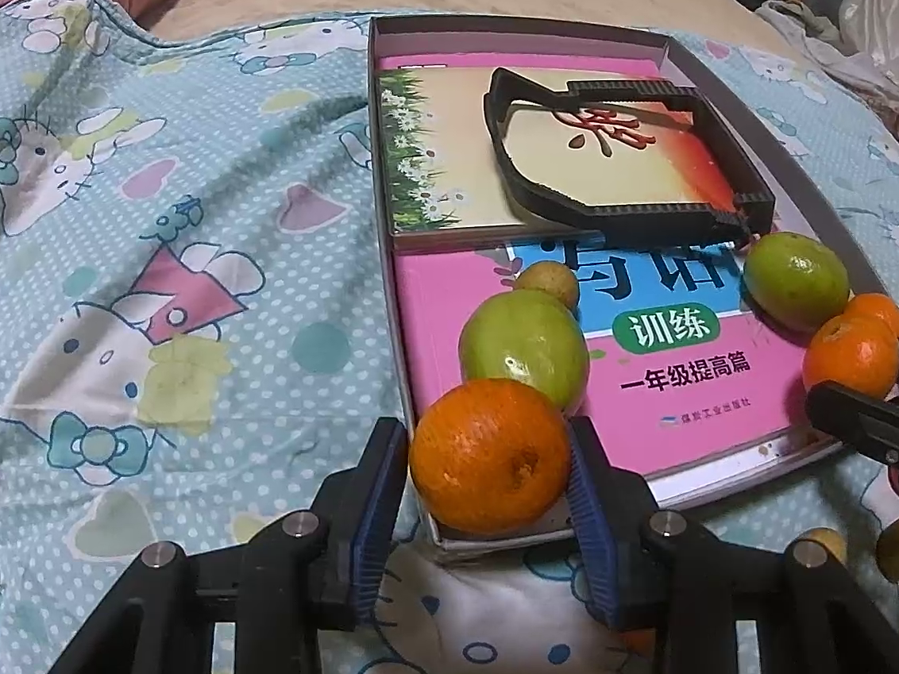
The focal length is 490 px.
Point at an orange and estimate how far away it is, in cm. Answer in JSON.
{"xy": [489, 456], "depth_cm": 10.1}
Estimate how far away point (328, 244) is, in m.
0.188
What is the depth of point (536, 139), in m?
0.235
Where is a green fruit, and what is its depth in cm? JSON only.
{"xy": [523, 344], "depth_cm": 13.6}
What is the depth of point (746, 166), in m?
0.210
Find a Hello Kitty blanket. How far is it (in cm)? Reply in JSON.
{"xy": [95, 265], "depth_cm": 16.1}
